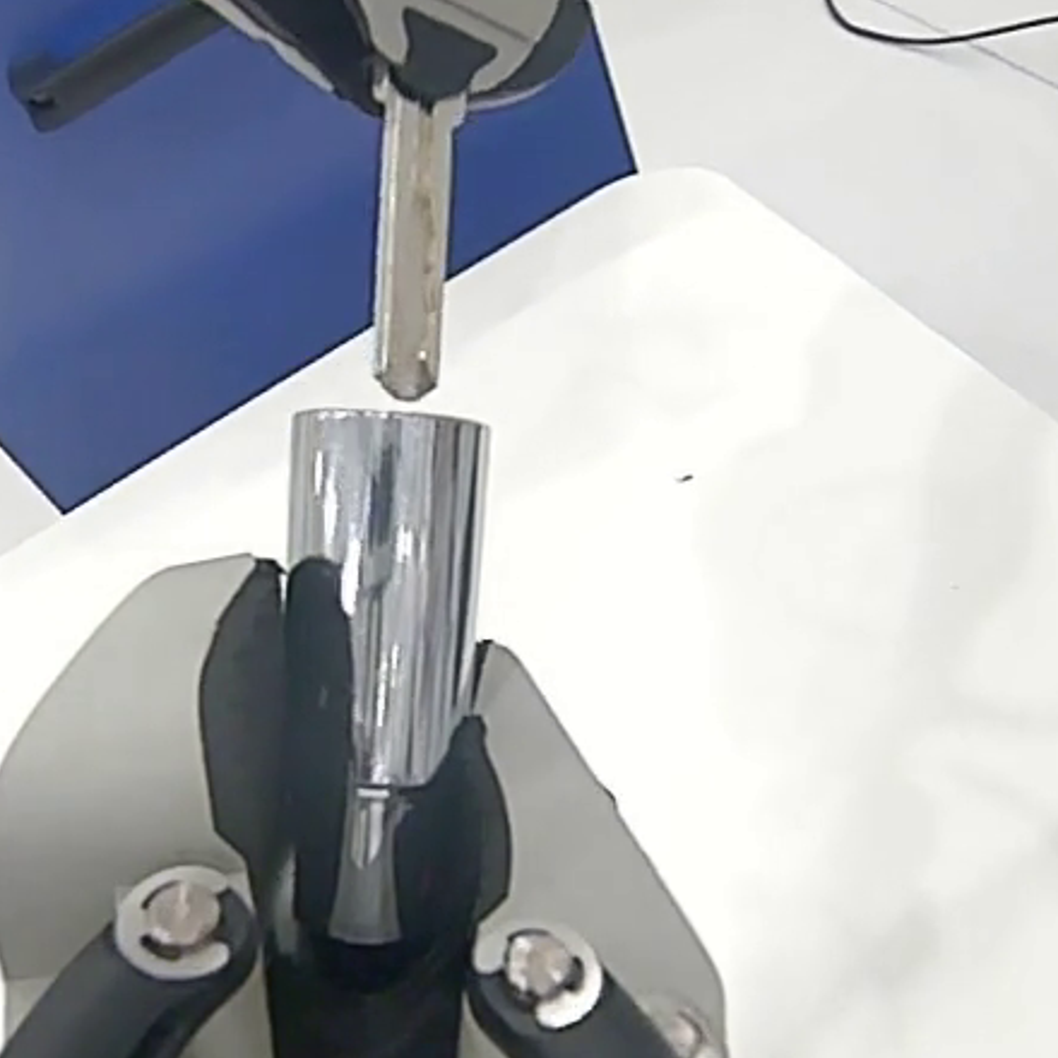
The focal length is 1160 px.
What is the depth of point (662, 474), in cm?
46.6
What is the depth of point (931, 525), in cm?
39.9
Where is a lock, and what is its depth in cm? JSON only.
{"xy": [378, 595], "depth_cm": 10.7}
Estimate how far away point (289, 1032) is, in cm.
10.7
